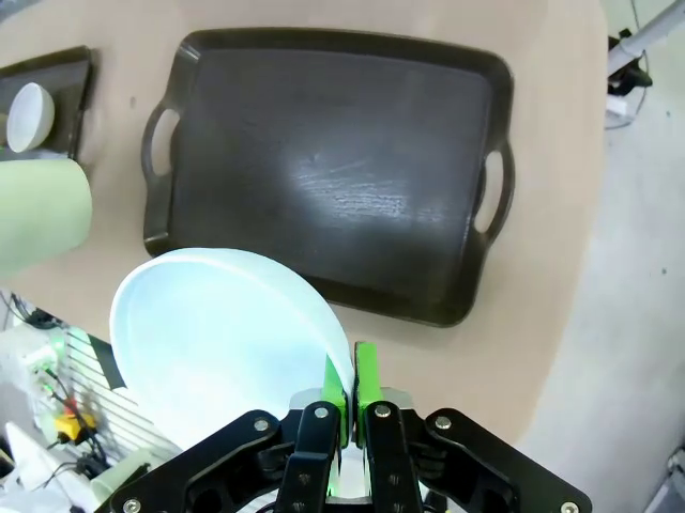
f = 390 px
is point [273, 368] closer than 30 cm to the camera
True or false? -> true
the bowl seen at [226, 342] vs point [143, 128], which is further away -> Point [143, 128] is more distant.
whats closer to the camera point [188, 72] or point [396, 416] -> Point [396, 416] is the nearer one.
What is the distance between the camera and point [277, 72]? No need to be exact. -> Roughly 40 cm.
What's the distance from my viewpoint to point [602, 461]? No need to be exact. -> Maybe 128 cm.
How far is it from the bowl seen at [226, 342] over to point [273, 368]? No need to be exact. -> 2 cm
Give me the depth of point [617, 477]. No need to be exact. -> About 127 cm.
